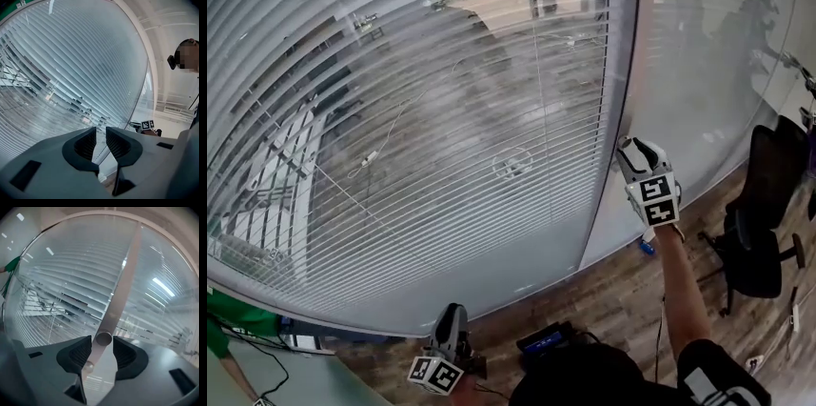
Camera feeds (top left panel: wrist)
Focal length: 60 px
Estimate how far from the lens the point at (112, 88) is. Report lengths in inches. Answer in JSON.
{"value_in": 12.6}
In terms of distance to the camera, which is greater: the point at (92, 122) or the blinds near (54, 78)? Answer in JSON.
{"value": "point at (92, 122)"}
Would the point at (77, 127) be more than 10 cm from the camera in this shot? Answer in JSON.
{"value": true}
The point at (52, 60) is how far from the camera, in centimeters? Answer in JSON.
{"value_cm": 14.7}
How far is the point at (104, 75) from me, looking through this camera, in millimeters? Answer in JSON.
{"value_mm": 275}
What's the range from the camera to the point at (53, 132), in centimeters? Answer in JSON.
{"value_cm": 18.4}
